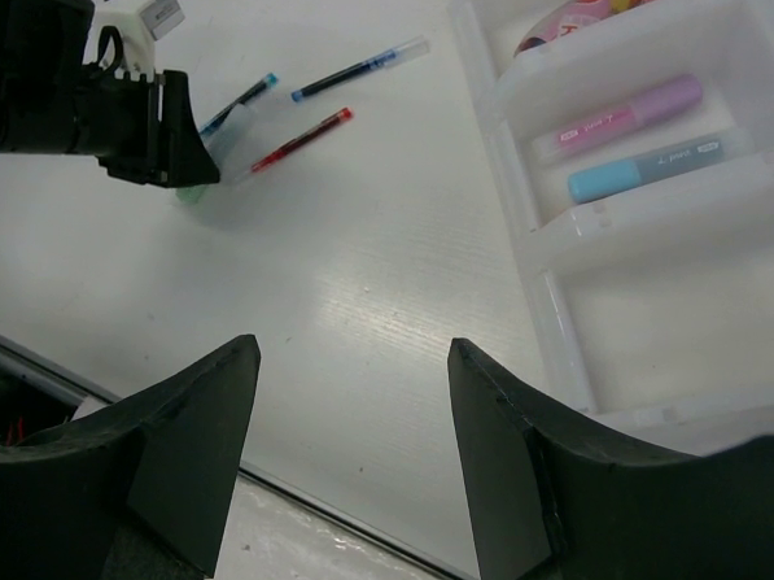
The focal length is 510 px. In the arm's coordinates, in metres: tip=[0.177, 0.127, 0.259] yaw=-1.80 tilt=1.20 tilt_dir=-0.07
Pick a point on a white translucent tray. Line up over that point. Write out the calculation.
White translucent tray: at (648, 280)
Going straight down, the gripper lands at: (498, 403)
Offset right in the image ≈ 0.109 m
Offset up in the image ≈ 0.080 m
Image right, in the arm's axes = (cos(yaw), sin(yaw)) = (cos(-1.80), sin(-1.80)) = (-0.227, -0.974)
Image up, in the arm's axes = (-sin(yaw), cos(yaw)) = (0.974, -0.227)
Move = offset right × image right + offset up × image up = 0.109 × (-0.227, -0.974) + 0.080 × (0.974, -0.227) = (0.053, -0.124) m
Target = tip + move = (0.177, 0.127) + (0.053, -0.124) = (0.230, 0.003) m
Length of the move = √(0.053² + (-0.124)²) = 0.135 m
Lined up before the move (within 0.02 m)? 0.135 ≥ 0.02, so no
